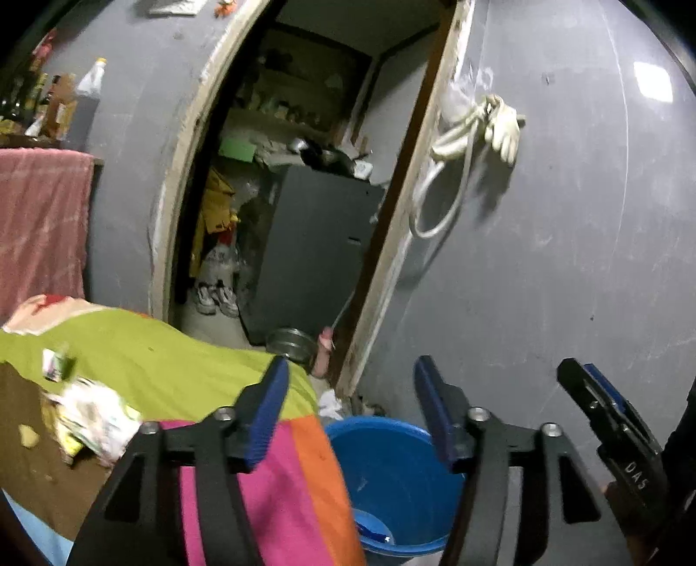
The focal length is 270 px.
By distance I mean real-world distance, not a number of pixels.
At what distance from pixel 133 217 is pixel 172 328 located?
0.430m

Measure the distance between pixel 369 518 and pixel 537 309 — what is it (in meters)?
0.628

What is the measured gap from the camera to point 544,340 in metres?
0.506

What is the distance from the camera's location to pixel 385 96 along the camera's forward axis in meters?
1.387

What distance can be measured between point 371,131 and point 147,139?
4.602ft

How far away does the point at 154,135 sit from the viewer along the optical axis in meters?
0.447

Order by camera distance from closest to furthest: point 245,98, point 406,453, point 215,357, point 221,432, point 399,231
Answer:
point 221,432
point 215,357
point 406,453
point 399,231
point 245,98

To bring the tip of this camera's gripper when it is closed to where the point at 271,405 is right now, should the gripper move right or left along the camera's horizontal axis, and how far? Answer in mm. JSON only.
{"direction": "left", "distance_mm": 28}

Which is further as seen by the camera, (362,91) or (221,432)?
(362,91)

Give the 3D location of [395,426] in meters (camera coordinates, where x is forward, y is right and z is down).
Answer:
(0.430, 0.081, 0.237)

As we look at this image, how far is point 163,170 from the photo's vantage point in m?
0.502

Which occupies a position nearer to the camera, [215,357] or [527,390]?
[215,357]

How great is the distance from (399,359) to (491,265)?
490 millimetres

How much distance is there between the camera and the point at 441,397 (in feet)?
0.279

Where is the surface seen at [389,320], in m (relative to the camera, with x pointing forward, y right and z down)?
(0.979, 0.147, 0.099)

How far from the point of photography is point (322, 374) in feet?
3.776

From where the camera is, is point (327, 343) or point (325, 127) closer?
point (327, 343)

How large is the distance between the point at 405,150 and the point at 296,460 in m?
0.967

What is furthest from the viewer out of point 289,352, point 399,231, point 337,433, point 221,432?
point 289,352

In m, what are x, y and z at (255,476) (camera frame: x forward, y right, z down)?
(0.172, -0.077, 0.150)

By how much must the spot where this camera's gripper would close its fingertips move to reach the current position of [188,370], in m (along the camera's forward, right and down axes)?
(0.125, -0.184, 0.052)

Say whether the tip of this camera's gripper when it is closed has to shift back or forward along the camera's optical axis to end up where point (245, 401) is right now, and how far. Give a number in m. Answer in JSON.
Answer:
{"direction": "back", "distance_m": 0.049}

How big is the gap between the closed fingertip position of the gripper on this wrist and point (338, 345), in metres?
0.992

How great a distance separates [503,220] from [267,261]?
35.19 inches

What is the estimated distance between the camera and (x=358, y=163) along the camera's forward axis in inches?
54.03

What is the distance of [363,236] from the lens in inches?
48.96

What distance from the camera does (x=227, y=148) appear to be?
1437mm
